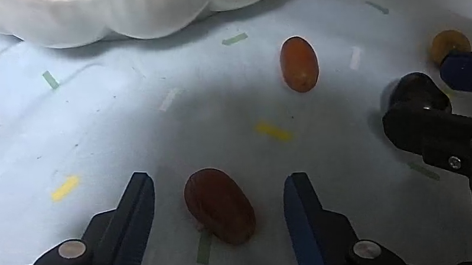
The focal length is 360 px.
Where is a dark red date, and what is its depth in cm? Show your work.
Pixel: (220, 206)
Edges: (195, 172), (246, 243)
Apparent span = sqrt((246 - 195)^2 + (243 - 172)^2) = 87 px
True span: about 3.2 cm
Distance = focal length * true span / apparent span = 360 * 3.2 / 87 = 13.2 cm
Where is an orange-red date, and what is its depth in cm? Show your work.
Pixel: (297, 63)
Edges: (279, 64), (318, 64)
Apparent span = 318 - 279 = 39 px
True span: about 1.9 cm
Distance = focal length * true span / apparent span = 360 * 1.9 / 39 = 17.5 cm
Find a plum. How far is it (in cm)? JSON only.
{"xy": [421, 91], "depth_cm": 13.8}
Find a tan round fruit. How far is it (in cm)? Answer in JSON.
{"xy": [449, 44], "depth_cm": 16.3}
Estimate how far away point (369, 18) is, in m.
0.199
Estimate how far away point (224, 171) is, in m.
0.143
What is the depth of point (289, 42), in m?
0.174
